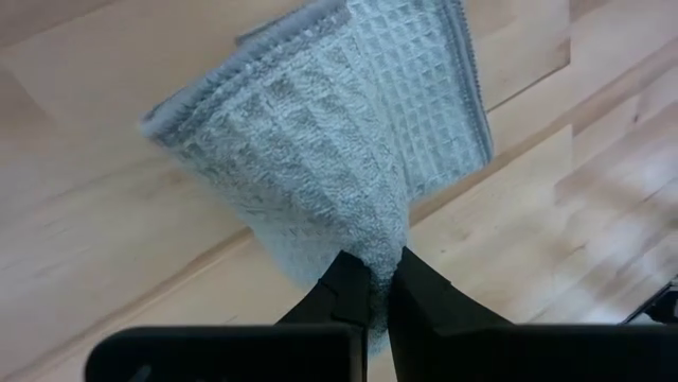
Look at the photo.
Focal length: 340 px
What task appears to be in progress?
picking up or moving a cloth
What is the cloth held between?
the black gripper fingers
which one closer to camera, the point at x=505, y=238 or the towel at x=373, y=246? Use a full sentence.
When the point at x=505, y=238 and the towel at x=373, y=246 are compared by distance to the camera, the closer is the towel at x=373, y=246.
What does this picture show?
A black gripper pinches a blue-grey waffle-textured cloth above a light wooden surface.
